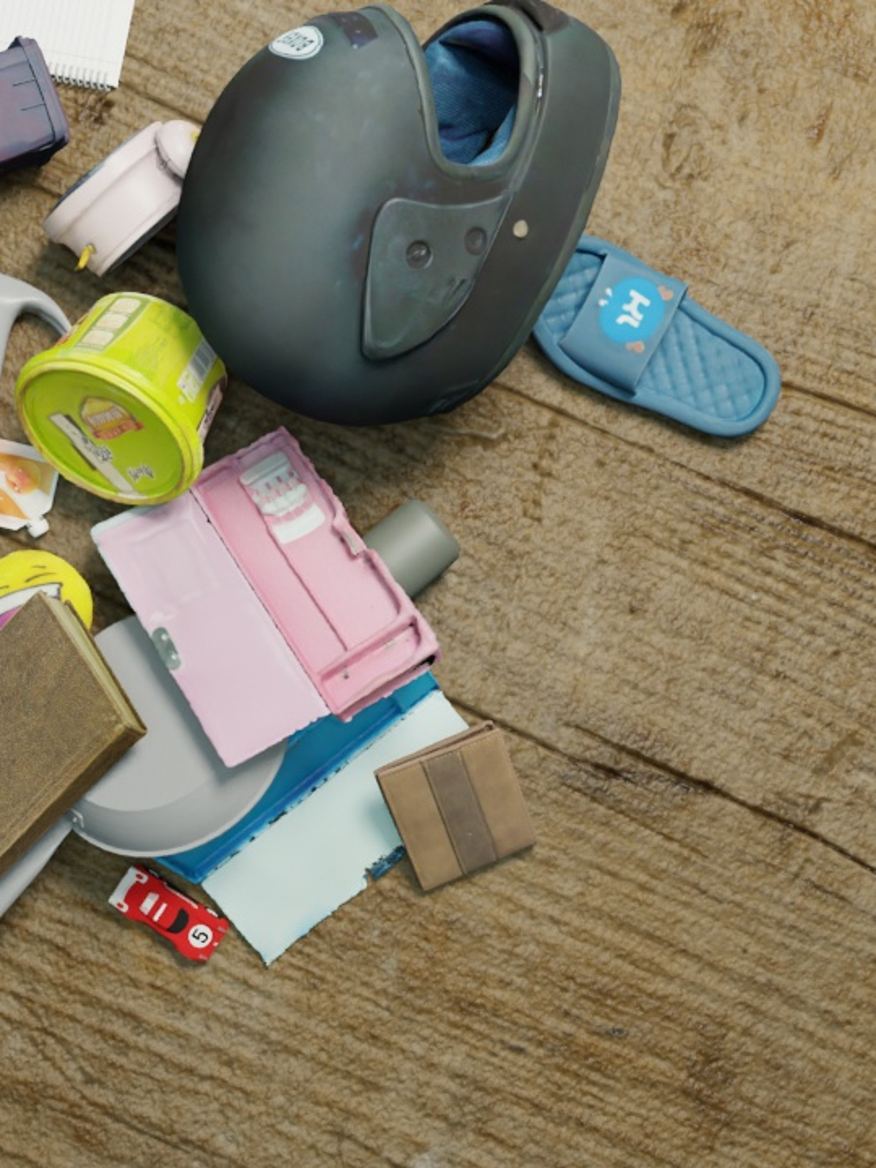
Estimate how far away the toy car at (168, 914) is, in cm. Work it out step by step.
Opposite edges: (118, 882), (217, 945)
Actual size across the view ≈ 9.1 cm
Size in the image = √((217 − 118)² + (945 − 882)²) = 117 px
Focal length ≈ 1490 px
Depth = focal length × actual size ÷ size in the image = 1490 × 9.1 ÷ 117 = 115.9 cm
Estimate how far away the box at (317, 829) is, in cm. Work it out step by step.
Opposite edges: (225, 916), (464, 721)
Actual size across the view ≈ 23.5 cm
Size in the image = √((464 − 225)² + (916 − 721)²) = 308 px
Depth = focal length × actual size ÷ size in the image = 1490 × 23.5 ÷ 308 = 113.7 cm
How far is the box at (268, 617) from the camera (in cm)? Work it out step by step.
Opposite edges: (206, 468), (347, 719)
Actual size across the view ≈ 21.0 cm
Size in the image = √((347 − 206)² + (719 − 468)²) = 288 px
Depth = focal length × actual size ÷ size in the image = 1490 × 21.0 ÷ 288 = 108.6 cm
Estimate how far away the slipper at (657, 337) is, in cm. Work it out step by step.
Opposite edges: (552, 292), (773, 409)
Actual size across the view ≈ 18.8 cm
Size in the image = √((773 − 552)² + (409 − 292)²) = 250 px
Depth = focal length × actual size ÷ size in the image = 1490 × 18.8 ÷ 250 = 112.0 cm
